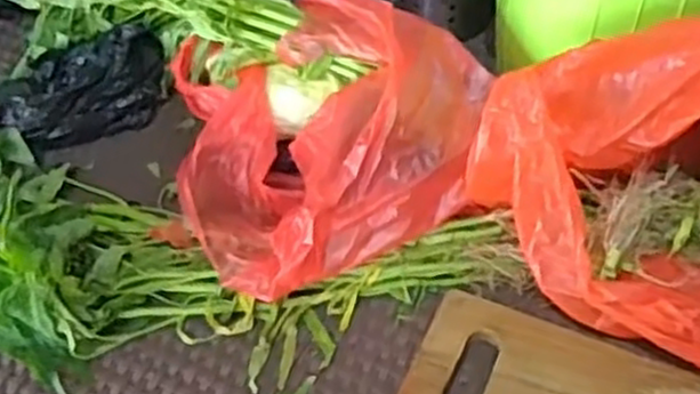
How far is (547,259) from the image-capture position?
0.614 metres

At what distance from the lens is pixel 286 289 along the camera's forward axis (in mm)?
648

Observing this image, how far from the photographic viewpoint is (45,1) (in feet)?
2.845

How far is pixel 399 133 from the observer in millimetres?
648

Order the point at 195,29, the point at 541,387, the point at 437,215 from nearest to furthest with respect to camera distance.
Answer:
the point at 541,387, the point at 437,215, the point at 195,29

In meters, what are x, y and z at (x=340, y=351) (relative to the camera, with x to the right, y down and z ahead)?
(-0.007, 0.119, 0.654)

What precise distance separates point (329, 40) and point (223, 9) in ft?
0.395

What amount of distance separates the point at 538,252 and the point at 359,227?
0.455 ft

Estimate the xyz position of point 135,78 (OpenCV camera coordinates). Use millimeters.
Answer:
(-202, -112, 801)

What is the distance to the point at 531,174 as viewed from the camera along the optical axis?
0.597 meters

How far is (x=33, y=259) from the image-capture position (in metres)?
0.624

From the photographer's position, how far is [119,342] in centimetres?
66.1

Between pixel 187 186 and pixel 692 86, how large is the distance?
15.29 inches

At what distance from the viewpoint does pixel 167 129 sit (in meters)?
0.804

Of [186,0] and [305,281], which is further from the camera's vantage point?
[186,0]

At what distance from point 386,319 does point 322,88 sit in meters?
0.206

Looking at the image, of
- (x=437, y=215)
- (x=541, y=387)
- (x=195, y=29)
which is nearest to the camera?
(x=541, y=387)

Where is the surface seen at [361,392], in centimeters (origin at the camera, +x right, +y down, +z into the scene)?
(0.9, 14.7, 63.2)

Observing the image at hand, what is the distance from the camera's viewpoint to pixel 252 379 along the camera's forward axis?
637 millimetres

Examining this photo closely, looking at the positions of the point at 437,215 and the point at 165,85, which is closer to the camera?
the point at 437,215

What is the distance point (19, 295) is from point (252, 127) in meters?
0.233

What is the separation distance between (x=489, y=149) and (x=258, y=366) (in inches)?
9.36

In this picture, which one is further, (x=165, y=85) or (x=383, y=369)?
(x=165, y=85)
